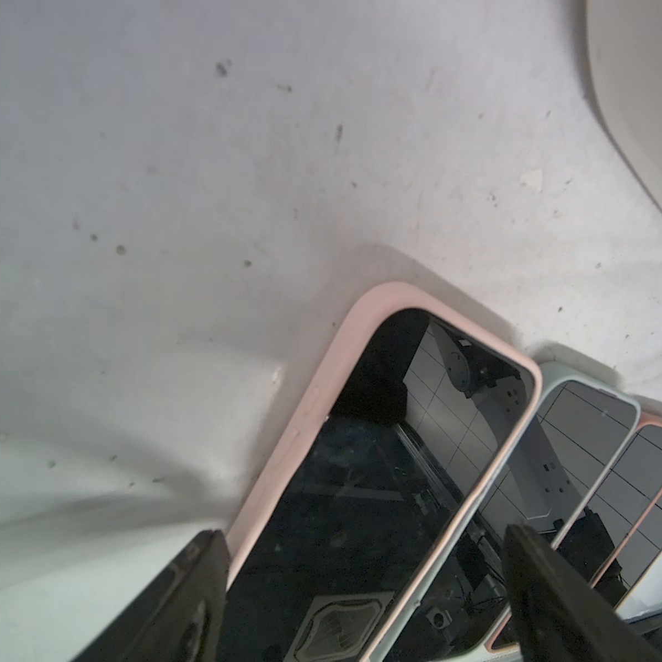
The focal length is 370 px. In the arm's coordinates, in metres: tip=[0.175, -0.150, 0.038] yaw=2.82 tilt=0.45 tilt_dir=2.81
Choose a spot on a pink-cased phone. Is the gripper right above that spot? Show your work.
Pink-cased phone: at (380, 486)
Spot straight below the gripper: (327, 491)
Error right in the image ≈ 0.017 m
Error up in the image ≈ -0.005 m
Image right, in the arm's axes = (cos(yaw), sin(yaw)) = (cos(2.82), sin(2.82)) = (-0.949, 0.316)
Image up, in the arm's axes = (-sin(yaw), cos(yaw)) = (-0.316, -0.949)
Move = error right * image right + error up * image up = 0.017 * (-0.949, 0.316) + (-0.005) * (-0.316, -0.949) = (-0.015, 0.010) m
Goal = tip + move = (0.175, -0.150) + (-0.015, 0.010) = (0.160, -0.140) m
Distance to move = sqrt((-0.015)^2 + 0.010^2) = 0.018 m
Lined up (within 0.02 m)? 0.018 < 0.02, so yes
